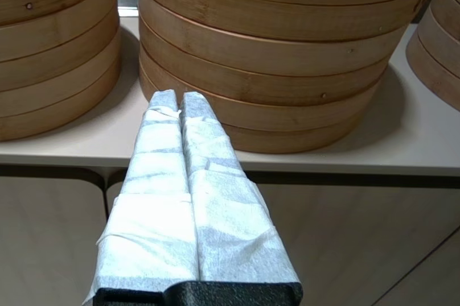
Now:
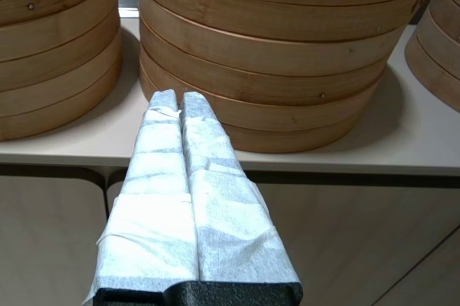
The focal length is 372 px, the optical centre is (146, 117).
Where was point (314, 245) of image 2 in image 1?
[315, 246]
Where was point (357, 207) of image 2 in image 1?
[358, 208]
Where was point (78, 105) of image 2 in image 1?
[77, 105]
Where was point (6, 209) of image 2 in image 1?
[5, 209]
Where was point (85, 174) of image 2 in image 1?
[84, 175]
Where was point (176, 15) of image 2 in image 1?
[176, 15]
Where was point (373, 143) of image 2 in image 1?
[374, 143]
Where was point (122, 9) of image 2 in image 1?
[122, 9]
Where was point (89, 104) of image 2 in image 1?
[88, 105]
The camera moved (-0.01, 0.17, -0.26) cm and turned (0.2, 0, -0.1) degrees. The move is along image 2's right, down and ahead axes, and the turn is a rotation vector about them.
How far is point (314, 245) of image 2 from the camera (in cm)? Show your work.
Same point in image 1: (315, 246)
Lens distortion: small
Corrected for the turn = (315, 246) rotated by (-0.2, 0, 0.1) degrees = (315, 248)
Parallax in y = 248 − 245 = 3 px, too small to triangulate
Depth by eye ≈ 44.6 cm
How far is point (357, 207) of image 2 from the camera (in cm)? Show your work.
Same point in image 1: (358, 208)
Lens distortion: small
Corrected for the turn = (358, 208) rotated by (-0.2, 0, 0.1) degrees = (358, 210)
Parallax in y = 210 − 207 = 3 px, too small to triangulate
Depth by eye ≈ 38.8 cm
